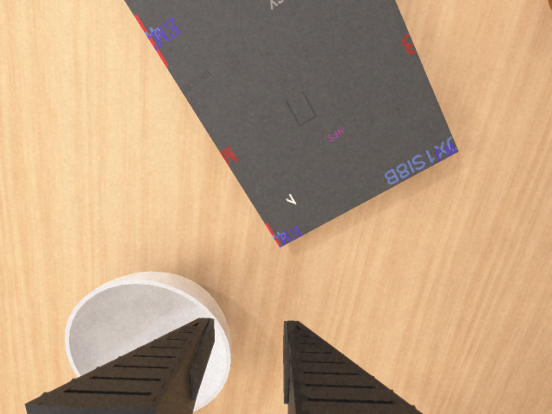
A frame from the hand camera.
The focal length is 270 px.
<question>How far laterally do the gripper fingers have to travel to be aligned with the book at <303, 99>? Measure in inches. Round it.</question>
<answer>right: 1</answer>
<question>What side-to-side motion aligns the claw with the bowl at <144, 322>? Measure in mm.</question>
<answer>left: 105</answer>
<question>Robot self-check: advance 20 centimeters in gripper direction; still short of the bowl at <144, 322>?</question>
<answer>No.</answer>
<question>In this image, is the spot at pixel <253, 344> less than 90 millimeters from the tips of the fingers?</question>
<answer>No.</answer>
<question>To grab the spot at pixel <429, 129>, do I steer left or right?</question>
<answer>right</answer>
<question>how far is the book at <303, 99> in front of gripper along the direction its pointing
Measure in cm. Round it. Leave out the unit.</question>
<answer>9</answer>
